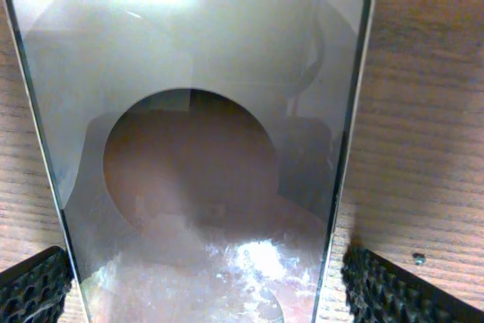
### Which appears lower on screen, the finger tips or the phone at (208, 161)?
The finger tips.

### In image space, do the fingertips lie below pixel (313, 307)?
No.

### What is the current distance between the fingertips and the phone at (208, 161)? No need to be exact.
4 centimeters.

